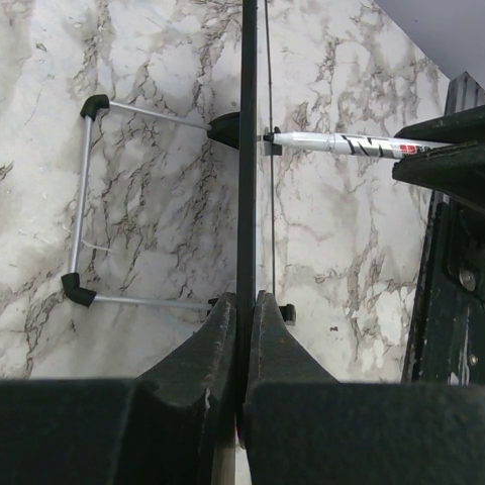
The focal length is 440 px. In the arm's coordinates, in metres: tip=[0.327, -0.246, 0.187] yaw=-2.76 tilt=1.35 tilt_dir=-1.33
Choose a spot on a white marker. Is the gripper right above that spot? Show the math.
White marker: pixel (342, 143)
Spot straight below the gripper: (118, 374)
Gap right in the picture ≈ 0.049 m
Gap up in the picture ≈ 0.087 m
Picture right, in the arm's axes = (cos(yaw), sin(yaw)) = (cos(-2.76), sin(-2.76)) = (-0.928, -0.372)
Picture up, in the arm's axes = (-sin(yaw), cos(yaw)) = (0.372, -0.928)
Move = gap right * picture right + gap up * picture up = 0.049 * (-0.928, -0.372) + 0.087 * (0.372, -0.928) = (-0.013, -0.099) m
Target = tip + move = (0.327, -0.246) + (-0.013, -0.099) = (0.314, -0.345) m
Distance to move = sqrt((-0.013)^2 + (-0.099)^2) = 0.100 m
Lined up (within 0.02 m)? 0.100 >= 0.02, so no
